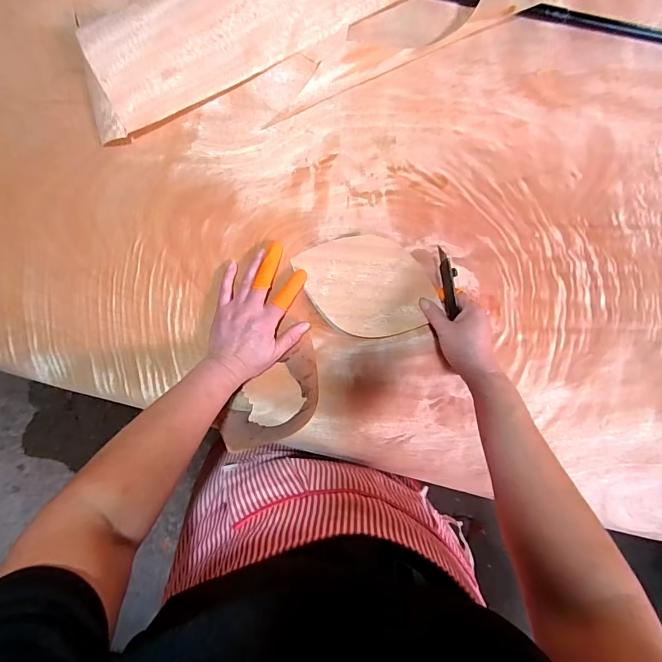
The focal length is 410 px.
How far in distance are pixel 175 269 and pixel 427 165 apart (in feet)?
1.09

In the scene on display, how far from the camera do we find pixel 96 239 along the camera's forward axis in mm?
464

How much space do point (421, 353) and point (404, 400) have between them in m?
0.07

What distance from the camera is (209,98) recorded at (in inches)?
17.58

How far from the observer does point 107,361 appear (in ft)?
1.65

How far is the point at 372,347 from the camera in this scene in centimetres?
52.3

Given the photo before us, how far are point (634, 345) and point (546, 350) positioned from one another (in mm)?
119

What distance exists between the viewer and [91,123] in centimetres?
43.8

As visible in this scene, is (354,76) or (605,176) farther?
(605,176)

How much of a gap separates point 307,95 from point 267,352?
0.31 metres

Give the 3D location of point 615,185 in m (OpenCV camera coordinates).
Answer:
(0.361, -0.190, 0.535)

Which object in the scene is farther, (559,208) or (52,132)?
(559,208)

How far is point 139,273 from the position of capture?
47.9 cm

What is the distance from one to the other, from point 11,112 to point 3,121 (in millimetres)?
14

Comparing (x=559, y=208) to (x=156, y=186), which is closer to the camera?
(x=156, y=186)

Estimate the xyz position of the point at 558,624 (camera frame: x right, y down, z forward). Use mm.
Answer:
(166, 214, 336)

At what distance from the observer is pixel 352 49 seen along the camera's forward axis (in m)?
0.46

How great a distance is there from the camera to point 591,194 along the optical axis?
53.1 cm

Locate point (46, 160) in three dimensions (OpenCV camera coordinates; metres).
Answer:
(-0.326, -0.196, 0.440)

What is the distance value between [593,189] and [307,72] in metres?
0.39

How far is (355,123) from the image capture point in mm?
482
